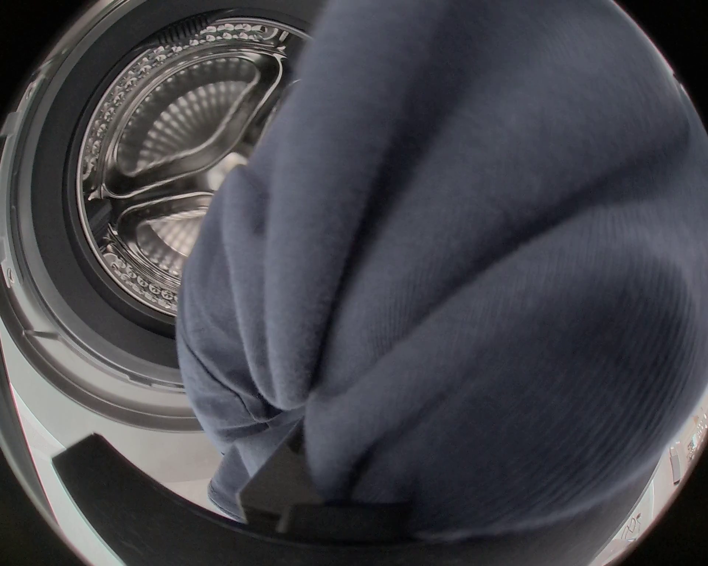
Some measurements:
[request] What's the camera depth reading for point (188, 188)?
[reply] Roughly 245mm from the viewpoint.
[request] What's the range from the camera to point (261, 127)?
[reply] Depth: 258mm.
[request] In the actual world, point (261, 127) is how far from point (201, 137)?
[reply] It comes to 104mm.
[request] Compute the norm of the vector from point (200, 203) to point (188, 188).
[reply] Roughly 34mm in a straight line.
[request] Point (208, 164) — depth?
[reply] 238mm from the camera.
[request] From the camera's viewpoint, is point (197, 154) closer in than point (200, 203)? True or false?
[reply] True
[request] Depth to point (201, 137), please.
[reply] Looks like 212mm.
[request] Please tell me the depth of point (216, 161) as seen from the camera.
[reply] Point (216, 161) sits about 240mm away.
